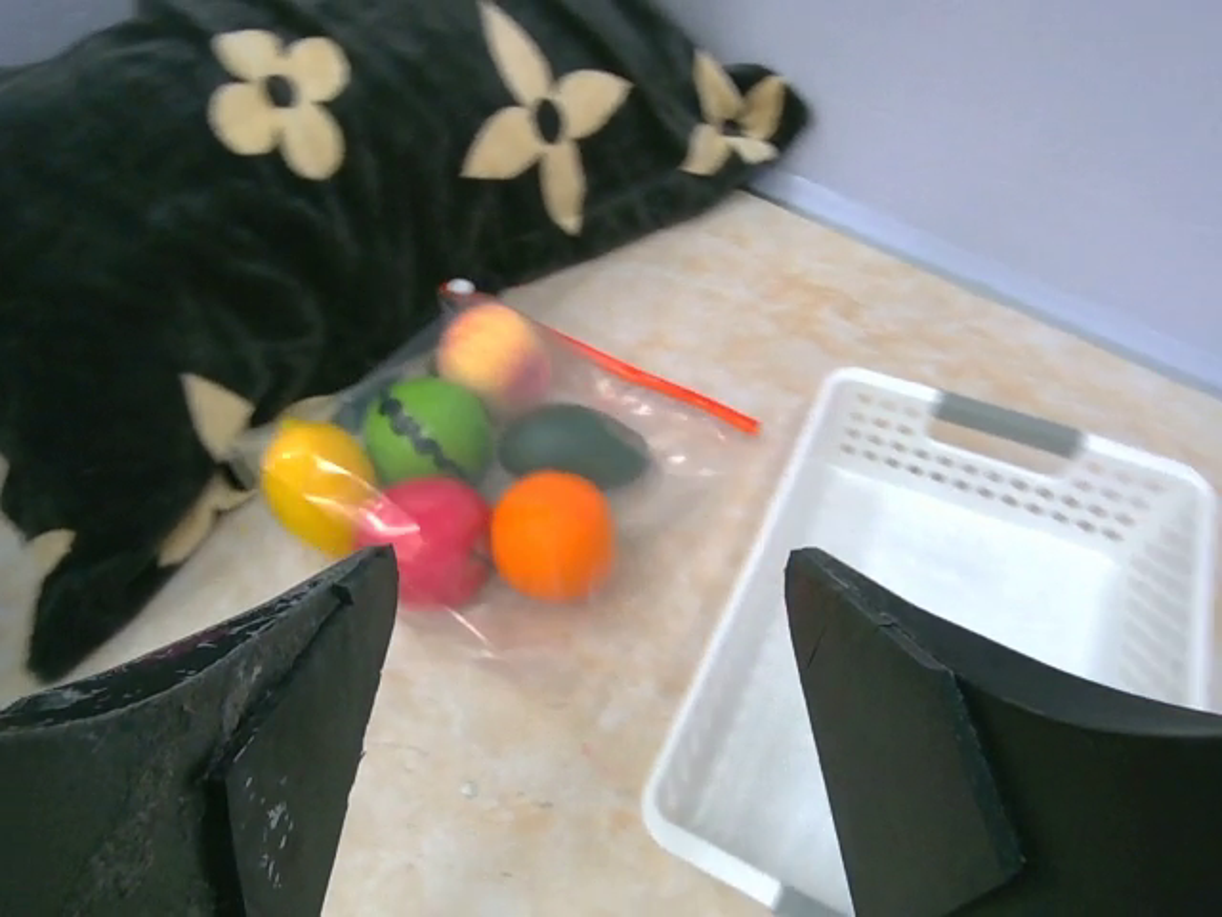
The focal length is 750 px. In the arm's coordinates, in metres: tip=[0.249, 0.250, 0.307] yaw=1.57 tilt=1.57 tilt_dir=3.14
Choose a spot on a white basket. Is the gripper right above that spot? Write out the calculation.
White basket: pixel (1079, 564)
Where the gripper would land: (629, 879)
Gap right in the image ≈ 0.280 m
Gap up in the image ≈ 0.164 m
Image right, in the arm's axes = (cos(yaw), sin(yaw)) = (cos(1.57), sin(1.57)) = (0.001, 1.000)
Image up, in the arm's axes = (-sin(yaw), cos(yaw)) = (-1.000, 0.001)
Move = gap right × image right + gap up × image up = 0.280 × (0.001, 1.000) + 0.164 × (-1.000, 0.001) = (-0.164, 0.280) m
New position = tip + move = (0.249, 0.250) + (-0.164, 0.280) = (0.085, 0.530) m
Distance to move = √((-0.164)² + 0.280²) = 0.324 m
Lined up (within 0.02 m)? 0.324 ≥ 0.02, so no
